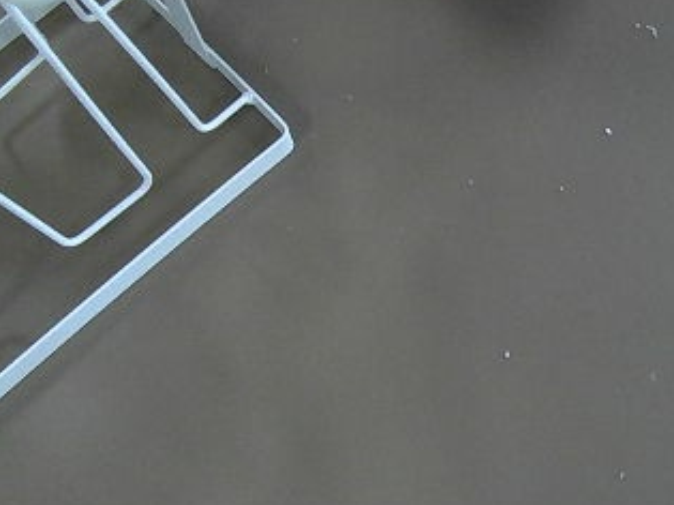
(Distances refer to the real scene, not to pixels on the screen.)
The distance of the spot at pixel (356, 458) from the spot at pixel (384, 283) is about 0.07 m.
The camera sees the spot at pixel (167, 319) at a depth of 0.42 m.
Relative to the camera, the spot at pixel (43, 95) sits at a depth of 0.46 m.
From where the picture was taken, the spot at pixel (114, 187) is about 0.44 m away.
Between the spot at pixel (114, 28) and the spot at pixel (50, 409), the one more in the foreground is the spot at pixel (114, 28).
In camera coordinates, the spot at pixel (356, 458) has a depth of 0.39 m.
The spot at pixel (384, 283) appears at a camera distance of 0.42 m.
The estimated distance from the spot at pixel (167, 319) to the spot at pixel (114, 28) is 0.12 m.
